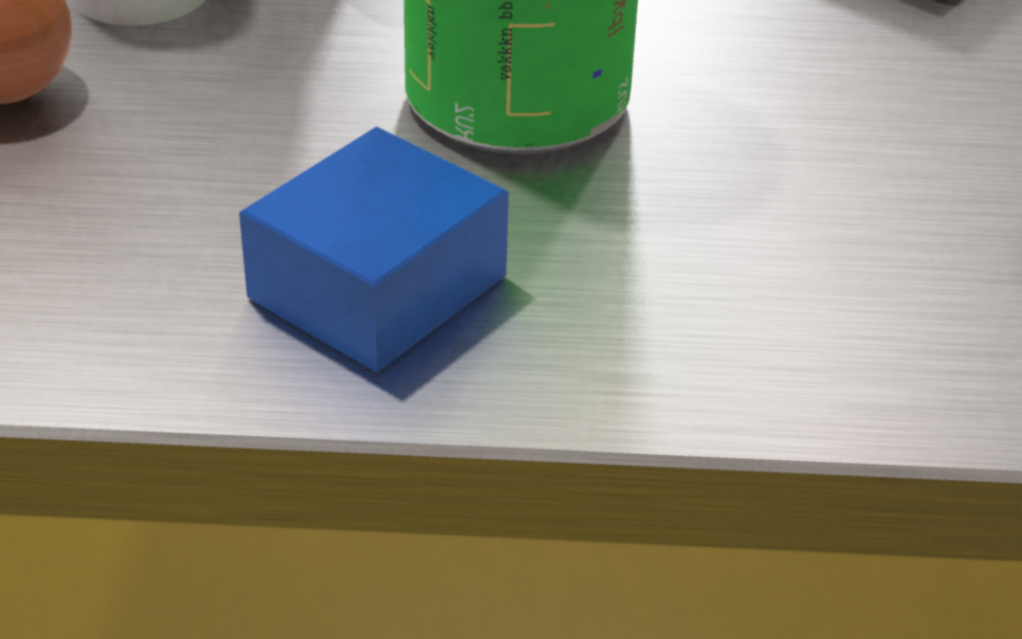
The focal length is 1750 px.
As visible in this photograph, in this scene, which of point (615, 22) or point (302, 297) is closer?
point (302, 297)

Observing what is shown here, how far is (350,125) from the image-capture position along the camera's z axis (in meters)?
0.500

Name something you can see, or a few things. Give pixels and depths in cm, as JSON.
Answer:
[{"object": "block", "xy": [375, 246], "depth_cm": 41.2}]

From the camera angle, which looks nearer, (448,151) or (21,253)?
(21,253)

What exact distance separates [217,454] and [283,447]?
16 mm

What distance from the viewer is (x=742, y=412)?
41.2 centimetres

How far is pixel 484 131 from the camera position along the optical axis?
0.484 m

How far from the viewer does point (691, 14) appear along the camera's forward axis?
0.553 m

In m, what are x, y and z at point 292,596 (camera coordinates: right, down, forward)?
(-0.181, 0.230, 1.454)

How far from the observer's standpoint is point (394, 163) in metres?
0.438

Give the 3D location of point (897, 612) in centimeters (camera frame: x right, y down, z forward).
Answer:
(32.2, 24.3, 145.7)

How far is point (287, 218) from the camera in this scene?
419 mm

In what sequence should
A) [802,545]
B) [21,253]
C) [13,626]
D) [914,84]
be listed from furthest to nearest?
[13,626] → [914,84] → [21,253] → [802,545]

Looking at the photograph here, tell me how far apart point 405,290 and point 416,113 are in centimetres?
10.0

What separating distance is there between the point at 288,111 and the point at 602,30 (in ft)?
0.318

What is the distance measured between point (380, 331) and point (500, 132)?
9.3 centimetres

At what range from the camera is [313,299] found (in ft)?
1.379

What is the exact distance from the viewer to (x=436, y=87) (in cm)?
48.4
